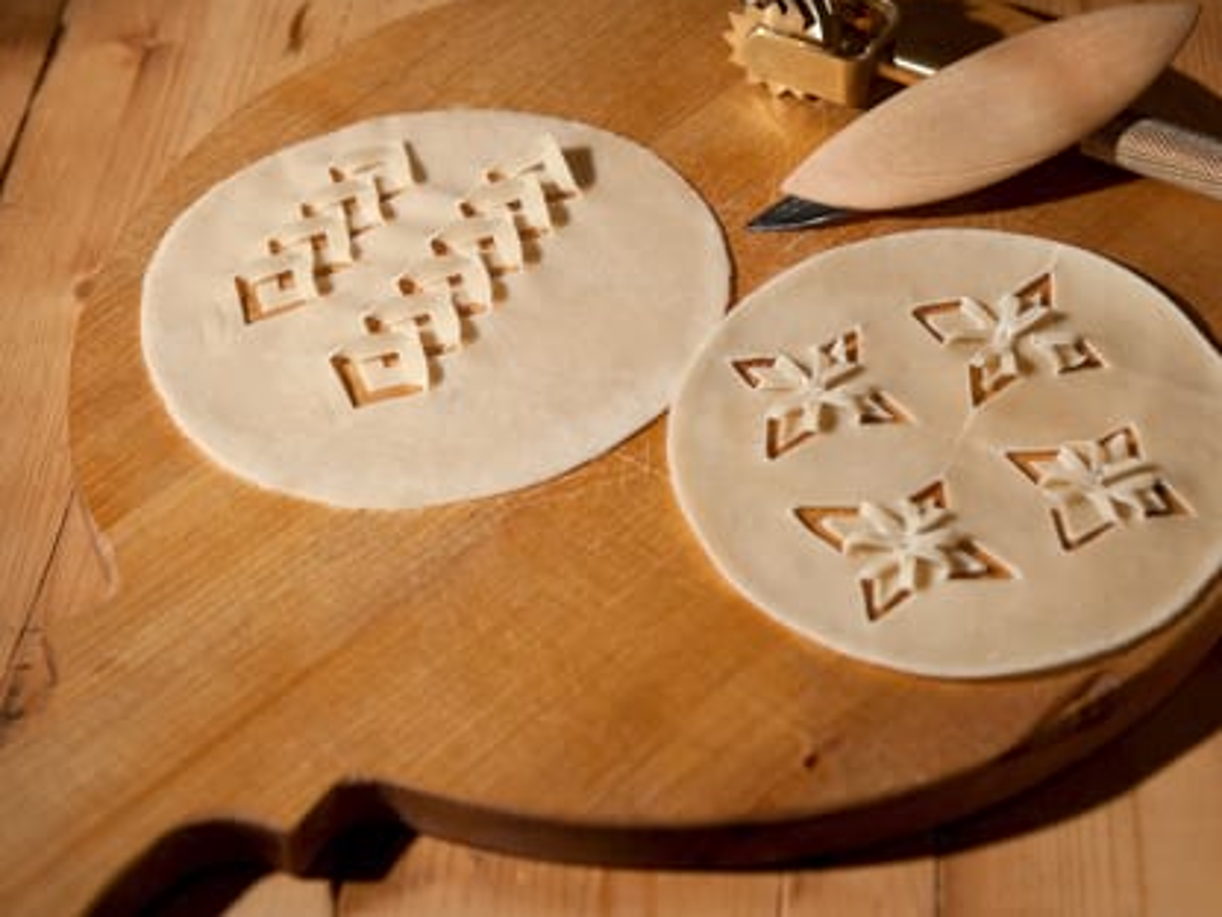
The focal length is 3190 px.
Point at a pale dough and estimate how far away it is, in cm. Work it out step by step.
Location: (430, 310)
Edge pixels: (148, 351), (724, 263)
Size in the image = √((724 − 148)² + (351 − 263)²) = 583 px
Real size ≈ 16.5 cm
Distance = focal length × real size ÷ size in the image = 3190 × 16.5 ÷ 583 = 90.3 cm
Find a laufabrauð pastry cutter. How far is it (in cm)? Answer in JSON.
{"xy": [982, 101], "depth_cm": 92.8}
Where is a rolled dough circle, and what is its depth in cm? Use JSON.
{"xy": [964, 454], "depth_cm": 85.9}
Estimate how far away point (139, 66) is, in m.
1.07
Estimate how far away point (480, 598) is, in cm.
84.0
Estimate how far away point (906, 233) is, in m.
0.92
